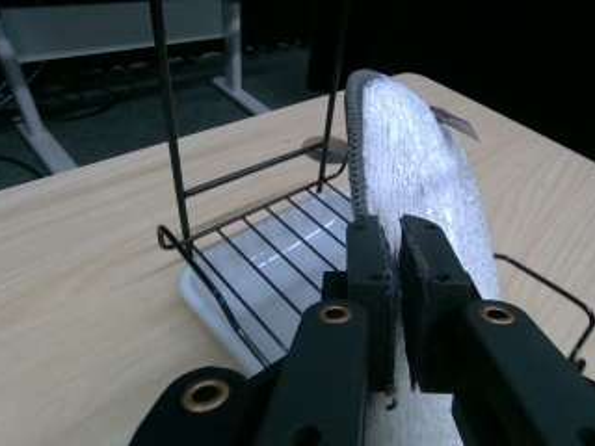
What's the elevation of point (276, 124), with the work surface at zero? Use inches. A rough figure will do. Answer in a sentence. Its height is 0 inches.
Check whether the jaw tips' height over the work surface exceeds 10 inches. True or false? False.
